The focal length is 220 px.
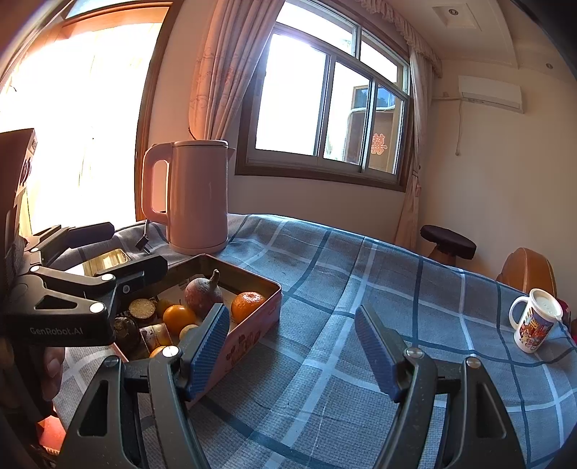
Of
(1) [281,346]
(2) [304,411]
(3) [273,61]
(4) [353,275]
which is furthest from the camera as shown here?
(3) [273,61]

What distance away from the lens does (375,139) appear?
1802 mm

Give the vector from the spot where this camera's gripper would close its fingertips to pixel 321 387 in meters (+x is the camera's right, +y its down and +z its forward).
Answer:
(0.030, 0.103, 0.061)

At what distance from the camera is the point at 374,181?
71.72 inches

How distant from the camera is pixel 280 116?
1228 mm

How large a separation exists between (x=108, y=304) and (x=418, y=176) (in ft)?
8.456

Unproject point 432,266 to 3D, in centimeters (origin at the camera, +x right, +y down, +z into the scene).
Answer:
(28.6, 3.6, 38.2)

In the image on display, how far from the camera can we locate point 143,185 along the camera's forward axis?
357 mm

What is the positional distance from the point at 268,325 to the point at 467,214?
250.1 centimetres

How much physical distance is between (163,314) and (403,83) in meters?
2.775

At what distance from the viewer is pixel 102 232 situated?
0.158 m

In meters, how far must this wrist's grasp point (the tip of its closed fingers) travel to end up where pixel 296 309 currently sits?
0.188

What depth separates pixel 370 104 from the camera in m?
1.530

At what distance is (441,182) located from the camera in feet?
6.504

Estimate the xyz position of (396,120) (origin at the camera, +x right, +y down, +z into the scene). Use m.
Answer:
(1.104, -1.343, 1.848)

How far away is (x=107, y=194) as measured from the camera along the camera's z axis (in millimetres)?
811

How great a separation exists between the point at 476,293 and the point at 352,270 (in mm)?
276

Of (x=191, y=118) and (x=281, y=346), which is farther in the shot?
(x=191, y=118)

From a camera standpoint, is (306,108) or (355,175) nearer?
(306,108)

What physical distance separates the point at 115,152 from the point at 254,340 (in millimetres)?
1133

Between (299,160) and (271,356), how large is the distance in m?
1.366

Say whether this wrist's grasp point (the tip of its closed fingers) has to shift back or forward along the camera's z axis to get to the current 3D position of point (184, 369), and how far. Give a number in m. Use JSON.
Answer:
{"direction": "back", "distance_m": 0.063}

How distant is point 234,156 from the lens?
110.3 cm

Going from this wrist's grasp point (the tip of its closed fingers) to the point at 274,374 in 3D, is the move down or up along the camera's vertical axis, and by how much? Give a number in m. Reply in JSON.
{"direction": "down", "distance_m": 0.094}

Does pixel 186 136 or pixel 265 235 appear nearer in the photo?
pixel 265 235

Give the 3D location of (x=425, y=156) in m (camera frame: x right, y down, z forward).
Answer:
(1.546, -1.053, 2.046)

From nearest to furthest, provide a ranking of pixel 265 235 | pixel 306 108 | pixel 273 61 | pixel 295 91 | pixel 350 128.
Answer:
pixel 265 235 → pixel 273 61 → pixel 295 91 → pixel 306 108 → pixel 350 128
